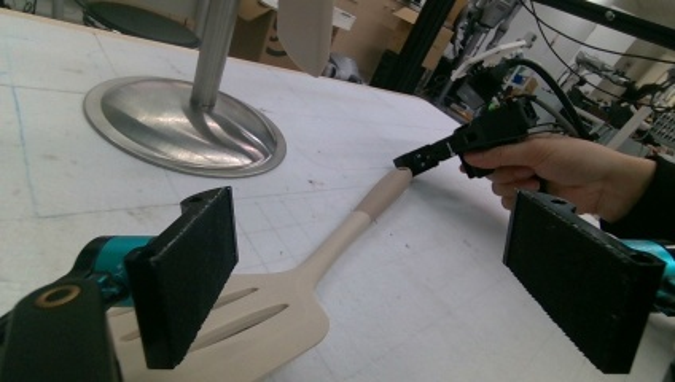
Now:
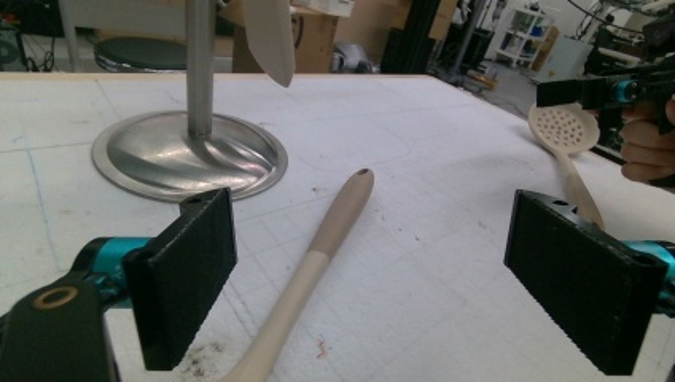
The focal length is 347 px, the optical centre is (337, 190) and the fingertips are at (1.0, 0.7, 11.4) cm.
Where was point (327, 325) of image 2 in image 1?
[317, 316]
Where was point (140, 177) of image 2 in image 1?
[135, 137]
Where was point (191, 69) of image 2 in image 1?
[207, 41]
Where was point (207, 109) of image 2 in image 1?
[216, 83]
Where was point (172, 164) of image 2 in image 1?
[169, 131]
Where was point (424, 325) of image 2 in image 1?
[411, 329]
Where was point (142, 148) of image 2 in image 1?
[139, 109]
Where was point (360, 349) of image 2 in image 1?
[349, 343]
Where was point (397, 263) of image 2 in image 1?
[387, 265]
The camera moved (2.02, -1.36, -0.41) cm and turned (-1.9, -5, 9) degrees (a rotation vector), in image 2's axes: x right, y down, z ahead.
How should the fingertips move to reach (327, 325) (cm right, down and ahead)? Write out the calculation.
Same point in image 1: (317, 316)
Lens distortion: small
Without the rotation = (317, 316) rotated by (1.9, 5, -9) degrees = (366, 303)
Shift in x = 366 - 327 = 39 px
Pixels from centre = 366 - 337 = 29 px
Depth = (focal length * move right - pixels from centre * move ahead) / shift = (347 * 2.02 - 29 * (-0.41)) / 39 = (700.94 - (-11.89)) / 39 = 712.83 / 39 = 18.3 cm
Right of the camera = (x - centre x) * depth / focal length = (327 - 337) * 18.3 / 347 = -0.5 cm
Down from the camera = (y - centre y) * depth / focal length = (325 - 190) * 18.3 / 347 = 7.1 cm
Offset = (right, down, depth) - fingertips = (-0.5, 7.1, 18.3) - (1.0, 0.7, 11.4) = (-1.5, 6.4, 6.9) cm
Would the fingertips close on that exact spot? no
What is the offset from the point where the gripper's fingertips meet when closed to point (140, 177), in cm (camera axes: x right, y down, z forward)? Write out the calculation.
Same point in image 1: (135, 137)
Lens distortion: small
Without the rotation = (135, 137) rotated by (1.9, 5, -9) degrees = (167, 157)
Shift in x = 167 - 140 = 27 px
Pixels from centre = 167 - 337 = -170 px
Depth = (focal length * move right - pixels from centre * move ahead) / shift = (347 * 2.02 - (-170) * (-0.41)) / 27 = (700.94 - 69.7) / 27 = 631.24 / 27 = 23.4 cm
Right of the camera = (x - centre x) * depth / focal length = (140 - 337) * 23.4 / 347 = -13.3 cm
Down from the camera = (y - centre y) * depth / focal length = (177 - 190) * 23.4 / 347 = -0.9 cm
Offset = (right, down, depth) - fingertips = (-13.3, -0.9, 23.4) - (1.0, 0.7, 11.4) = (-14.3, -1.6, 12.0) cm
Would the fingertips close on that exact spot? no
